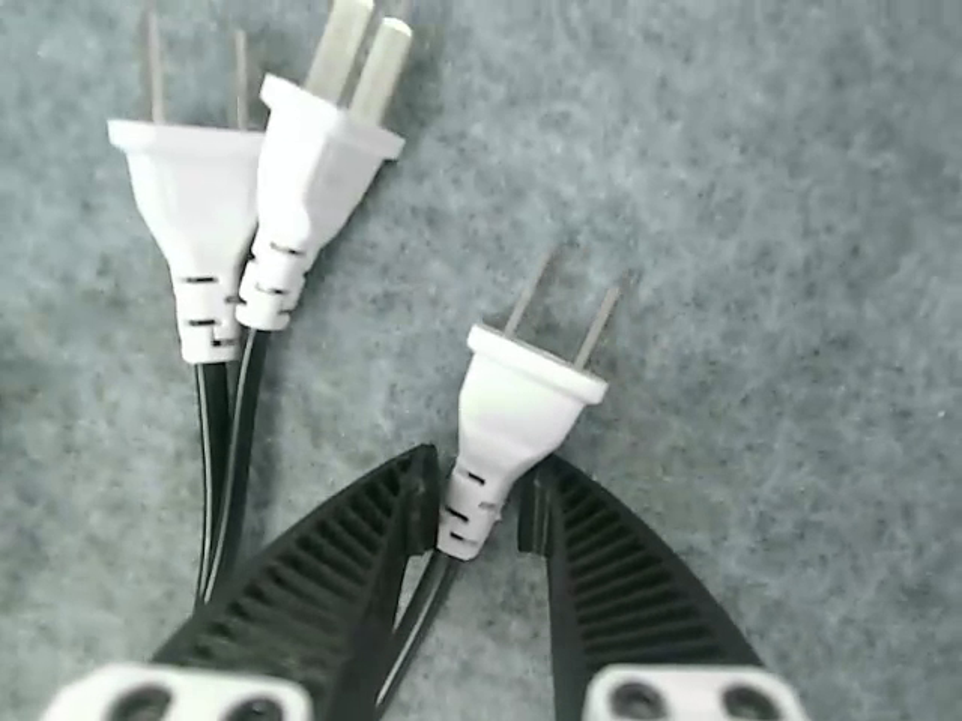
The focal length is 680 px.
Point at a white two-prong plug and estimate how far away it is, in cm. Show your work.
Position in the image: (526, 397)
Endpoints: (458, 397), (577, 416)
Span in the image = √((577 − 458)² + (416 − 397)²) = 121 px
True span ≈ 2.0 cm
Distance = focal length × true span / span in the image = 680 × 2.0 / 121 = 11.2 cm
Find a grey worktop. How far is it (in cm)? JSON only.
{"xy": [782, 181], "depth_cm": 12.5}
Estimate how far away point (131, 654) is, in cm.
13.2
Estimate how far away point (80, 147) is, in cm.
12.3
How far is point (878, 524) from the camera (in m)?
0.129
